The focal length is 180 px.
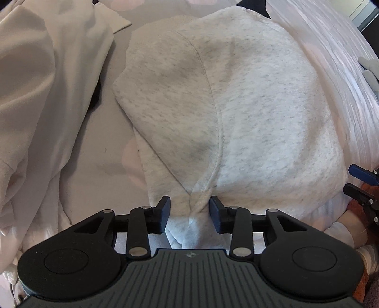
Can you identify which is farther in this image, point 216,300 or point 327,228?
point 327,228

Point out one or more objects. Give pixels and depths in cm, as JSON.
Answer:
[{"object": "grey sweatshirt", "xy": [249, 106], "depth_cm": 14.4}]

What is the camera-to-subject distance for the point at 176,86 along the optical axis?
15.7 cm

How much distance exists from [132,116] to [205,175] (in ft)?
0.293

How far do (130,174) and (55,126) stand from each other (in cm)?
8.8

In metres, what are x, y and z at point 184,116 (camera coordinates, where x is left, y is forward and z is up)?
(0.003, 0.150, 0.037)

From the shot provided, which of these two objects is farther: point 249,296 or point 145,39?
point 145,39

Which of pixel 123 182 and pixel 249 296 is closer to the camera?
pixel 249 296

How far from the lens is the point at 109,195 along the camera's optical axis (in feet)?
0.520

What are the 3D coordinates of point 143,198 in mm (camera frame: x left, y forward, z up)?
(42, 160, -37)

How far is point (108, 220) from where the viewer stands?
80mm

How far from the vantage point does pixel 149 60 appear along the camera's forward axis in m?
0.160

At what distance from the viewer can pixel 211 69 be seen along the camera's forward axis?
0.154 m

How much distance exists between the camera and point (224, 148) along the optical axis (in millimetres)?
140

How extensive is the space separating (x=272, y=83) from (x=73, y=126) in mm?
202

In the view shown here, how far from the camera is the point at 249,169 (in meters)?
0.139

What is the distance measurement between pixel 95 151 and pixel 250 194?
6.14 inches

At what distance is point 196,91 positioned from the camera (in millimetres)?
153
